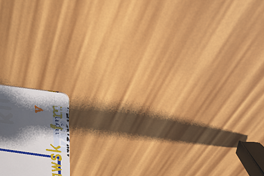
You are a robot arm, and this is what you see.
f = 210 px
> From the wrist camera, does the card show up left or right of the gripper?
Left!
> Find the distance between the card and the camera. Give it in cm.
Maybe 10 centimetres.
